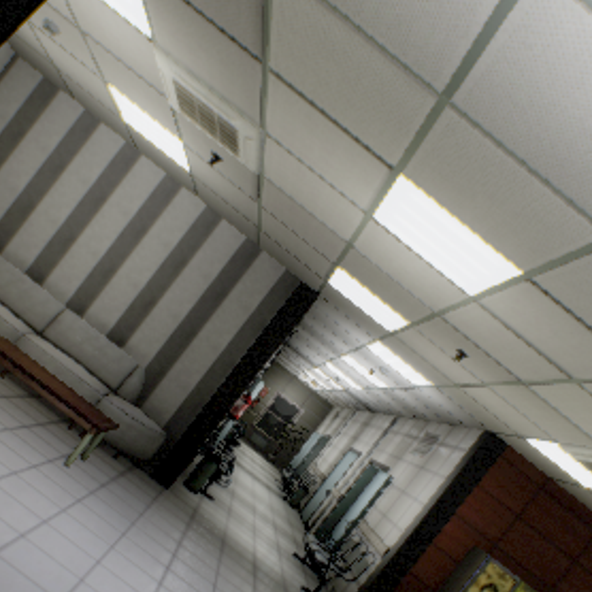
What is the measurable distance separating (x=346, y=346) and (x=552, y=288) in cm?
734

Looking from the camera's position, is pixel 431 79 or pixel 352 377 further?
pixel 352 377

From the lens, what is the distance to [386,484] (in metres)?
11.1

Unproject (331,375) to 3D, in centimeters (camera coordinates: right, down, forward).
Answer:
(87, 213, 1724)

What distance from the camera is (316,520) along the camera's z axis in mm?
14479

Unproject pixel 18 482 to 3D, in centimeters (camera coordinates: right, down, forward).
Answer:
(-223, 150, 518)

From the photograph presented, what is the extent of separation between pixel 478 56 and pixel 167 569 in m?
4.73

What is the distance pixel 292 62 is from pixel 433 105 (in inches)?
39.6

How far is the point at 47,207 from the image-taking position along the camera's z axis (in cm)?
919

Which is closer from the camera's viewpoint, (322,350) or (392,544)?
(392,544)

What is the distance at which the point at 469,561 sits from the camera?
8.51 metres

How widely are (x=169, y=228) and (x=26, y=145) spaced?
84.0 inches

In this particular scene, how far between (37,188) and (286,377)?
18589mm

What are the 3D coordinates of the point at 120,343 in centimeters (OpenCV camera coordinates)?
(-234, 69, 898)

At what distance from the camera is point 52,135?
30.6ft

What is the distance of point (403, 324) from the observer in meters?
7.43

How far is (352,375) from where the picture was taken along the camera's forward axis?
46.8 feet

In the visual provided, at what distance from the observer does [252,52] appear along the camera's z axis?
433 centimetres

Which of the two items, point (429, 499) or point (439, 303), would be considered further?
point (429, 499)

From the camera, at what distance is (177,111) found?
6.26 metres

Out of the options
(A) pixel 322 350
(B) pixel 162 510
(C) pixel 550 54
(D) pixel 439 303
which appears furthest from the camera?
(A) pixel 322 350

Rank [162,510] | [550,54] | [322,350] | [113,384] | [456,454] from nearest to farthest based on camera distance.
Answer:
[550,54] < [162,510] < [113,384] < [456,454] < [322,350]

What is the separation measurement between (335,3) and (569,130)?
3.86 ft
